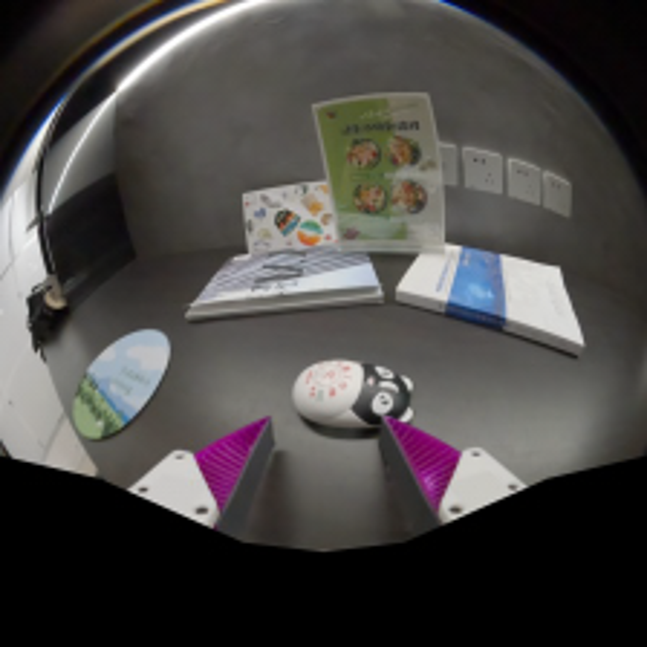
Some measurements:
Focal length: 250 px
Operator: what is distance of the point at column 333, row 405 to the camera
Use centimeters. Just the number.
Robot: 17.8
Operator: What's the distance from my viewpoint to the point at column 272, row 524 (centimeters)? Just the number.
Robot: 13.4
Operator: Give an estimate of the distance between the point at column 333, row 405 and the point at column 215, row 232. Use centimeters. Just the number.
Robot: 66.3
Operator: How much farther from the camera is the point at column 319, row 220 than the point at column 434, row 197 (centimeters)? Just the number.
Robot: 14.5
